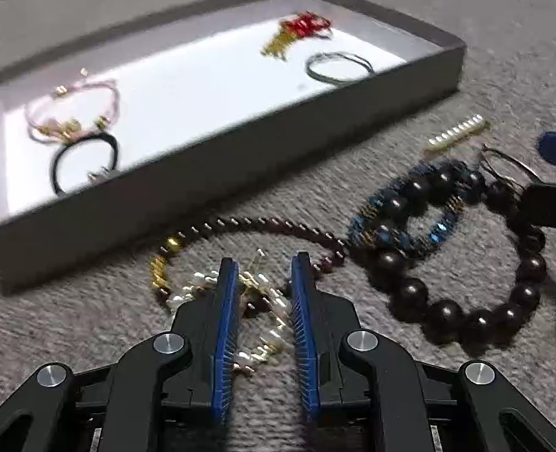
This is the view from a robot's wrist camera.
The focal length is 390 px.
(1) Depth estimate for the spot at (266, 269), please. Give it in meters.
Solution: 0.145
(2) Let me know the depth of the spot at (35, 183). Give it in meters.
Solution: 0.178
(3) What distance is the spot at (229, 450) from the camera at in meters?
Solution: 0.096
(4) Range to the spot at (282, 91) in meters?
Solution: 0.235
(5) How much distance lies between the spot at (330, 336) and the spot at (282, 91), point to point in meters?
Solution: 0.184
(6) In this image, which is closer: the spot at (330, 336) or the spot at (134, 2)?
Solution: spot at (330, 336)
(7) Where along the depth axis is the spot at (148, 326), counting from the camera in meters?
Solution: 0.126
